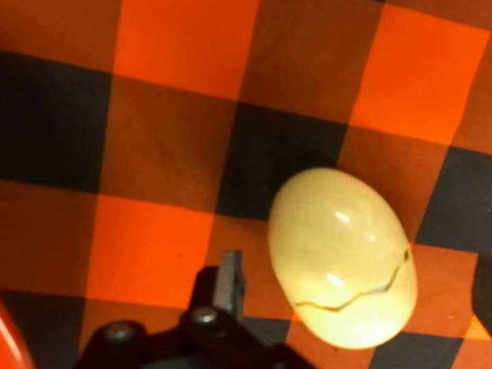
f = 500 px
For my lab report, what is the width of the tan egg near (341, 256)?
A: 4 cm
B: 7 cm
A
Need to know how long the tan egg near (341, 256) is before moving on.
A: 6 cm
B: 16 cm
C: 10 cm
A
